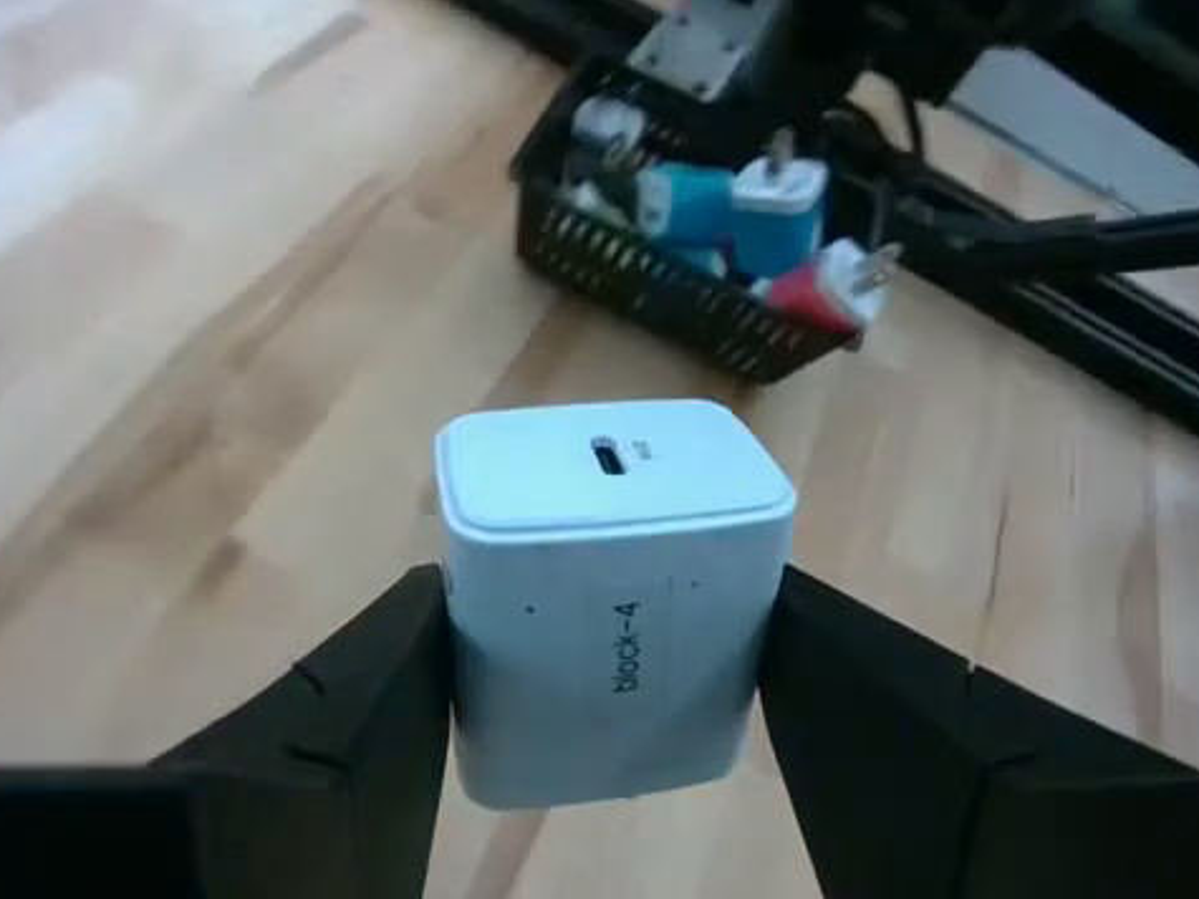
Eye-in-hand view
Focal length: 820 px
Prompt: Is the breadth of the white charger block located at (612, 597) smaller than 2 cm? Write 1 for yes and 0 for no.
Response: 0

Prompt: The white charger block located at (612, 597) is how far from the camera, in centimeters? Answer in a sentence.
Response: From where the picture was taken, the white charger block located at (612, 597) is about 8.2 cm away.

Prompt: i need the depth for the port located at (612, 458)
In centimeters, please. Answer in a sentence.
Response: The distance from the camera to the port located at (612, 458) is 9.2 cm.

